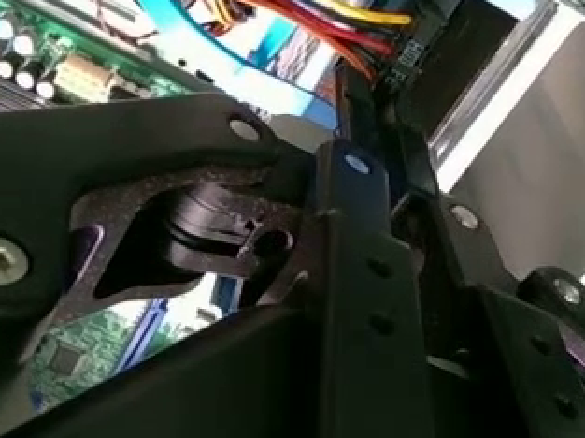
Between the surface at (333, 274) and the surface at (557, 124), the one closer to the camera is the surface at (333, 274).
Of the surface at (180, 201) and the surface at (0, 193), nearest the camera position is the surface at (0, 193).
The camera sees the surface at (221, 416) at a depth of 7 cm.
The camera depth at the surface at (98, 175) is 9 cm.
Straight-line distance, the surface at (180, 201) to the surface at (98, 175): 2 cm.
The z-distance from the camera to the surface at (12, 304) is 7 cm.
